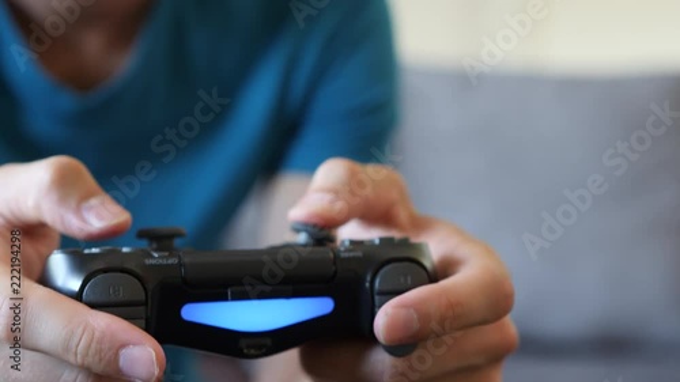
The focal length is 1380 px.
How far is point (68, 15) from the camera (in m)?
0.755
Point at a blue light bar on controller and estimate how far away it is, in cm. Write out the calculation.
Position in the image: (257, 313)
Opposite edges: (182, 317), (333, 307)
Span in the image = √((333 - 182)² + (317 - 307)²) = 151 px
Real span ≈ 6.2 cm
Distance = focal length × real span / span in the image = 1380 × 6.2 / 151 = 56.7 cm
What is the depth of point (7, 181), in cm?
59.9
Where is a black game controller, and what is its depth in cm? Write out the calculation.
Position in the image: (245, 290)
Opposite edges: (44, 284), (433, 279)
Span in the image = √((433 - 44)² + (284 - 279)²) = 389 px
Real span ≈ 15.7 cm
Distance = focal length × real span / span in the image = 1380 × 15.7 / 389 = 55.7 cm
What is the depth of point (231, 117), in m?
0.823
